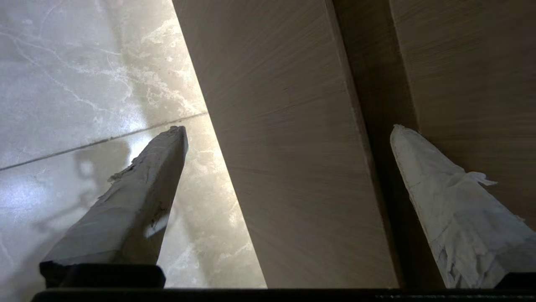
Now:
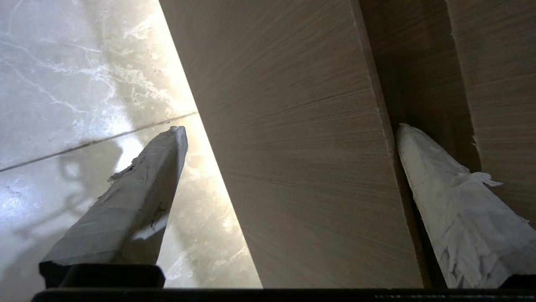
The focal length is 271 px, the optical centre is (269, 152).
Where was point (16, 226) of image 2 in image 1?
[40, 213]
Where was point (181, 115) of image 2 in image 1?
[192, 115]
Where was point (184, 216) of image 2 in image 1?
[193, 209]
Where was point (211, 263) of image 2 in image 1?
[216, 255]
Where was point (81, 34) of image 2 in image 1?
[103, 38]
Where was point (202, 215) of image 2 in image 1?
[209, 209]
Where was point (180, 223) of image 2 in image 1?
[189, 216]
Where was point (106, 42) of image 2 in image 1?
[125, 46]
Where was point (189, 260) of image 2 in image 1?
[196, 252]
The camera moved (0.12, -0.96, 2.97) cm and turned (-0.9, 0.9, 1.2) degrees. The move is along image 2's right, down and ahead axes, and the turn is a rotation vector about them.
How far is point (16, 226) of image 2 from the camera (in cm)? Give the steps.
Same point in image 1: (40, 213)
Lens distortion: small
Without the rotation = (40, 213) rotated by (0.9, -0.9, -1.2) degrees = (35, 214)
Shift in x = 35 − 16 = 19 px
Pixels from centre = 35 − 269 = -234 px
Depth = (focal length × move right − pixels from centre × move ahead) ÷ shift = (271 × 0.12 − (-234) × 2.97) ÷ 19 = (32.52 − (-694.98)) ÷ 19 = 727.5 ÷ 19 = 38.3 cm
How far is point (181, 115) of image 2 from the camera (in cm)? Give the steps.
Same point in image 1: (192, 115)
Lens distortion: small
Without the rotation = (192, 115) rotated by (0.9, -0.9, -1.2) degrees = (186, 112)
Shift in x = 186 − 181 = 5 px, too small to triangulate
Estimated depth ≈ 50.9 cm
